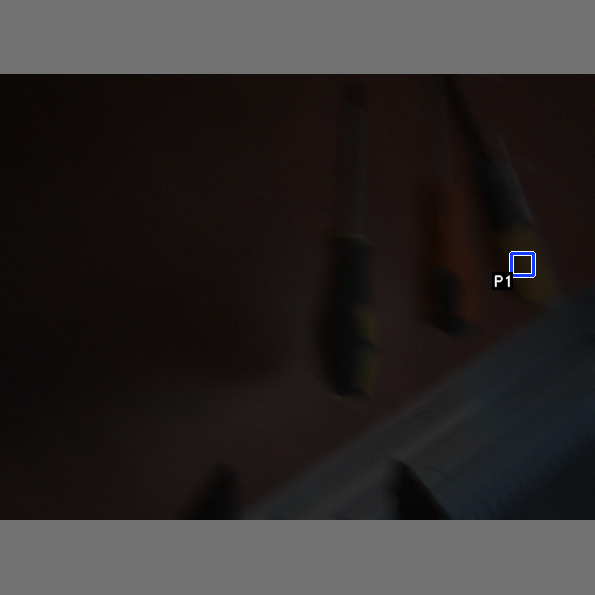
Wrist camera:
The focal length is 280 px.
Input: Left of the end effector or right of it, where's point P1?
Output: right
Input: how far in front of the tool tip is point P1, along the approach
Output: 0.111 m
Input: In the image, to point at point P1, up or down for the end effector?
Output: up
